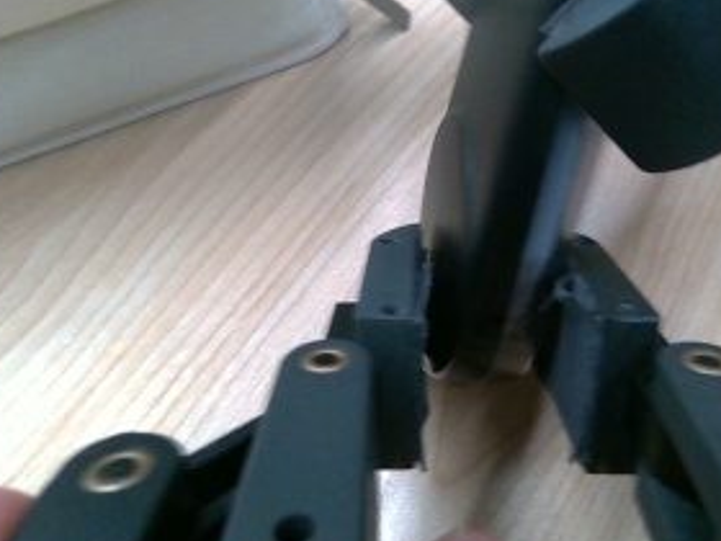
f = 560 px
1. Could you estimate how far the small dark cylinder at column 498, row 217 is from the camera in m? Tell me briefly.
0.071 metres.
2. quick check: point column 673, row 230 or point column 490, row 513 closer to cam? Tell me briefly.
Point column 490, row 513 is closer.
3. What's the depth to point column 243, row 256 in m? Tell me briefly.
Close to 0.145 metres.
